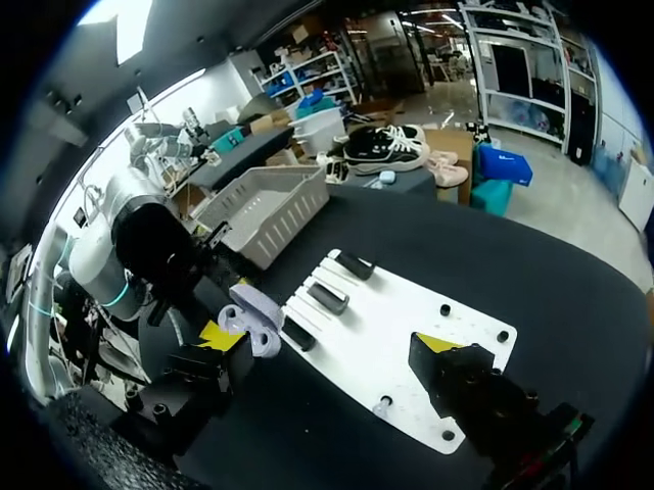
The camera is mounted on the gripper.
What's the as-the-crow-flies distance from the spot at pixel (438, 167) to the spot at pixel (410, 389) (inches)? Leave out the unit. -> 30.4
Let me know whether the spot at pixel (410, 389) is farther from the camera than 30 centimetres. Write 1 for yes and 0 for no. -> 0
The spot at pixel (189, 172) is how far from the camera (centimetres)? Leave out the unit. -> 229.2
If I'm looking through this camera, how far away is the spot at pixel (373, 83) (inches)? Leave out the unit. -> 108.8
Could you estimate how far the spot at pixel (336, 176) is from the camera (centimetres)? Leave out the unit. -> 85.1
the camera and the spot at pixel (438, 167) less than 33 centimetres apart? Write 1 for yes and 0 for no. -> 0
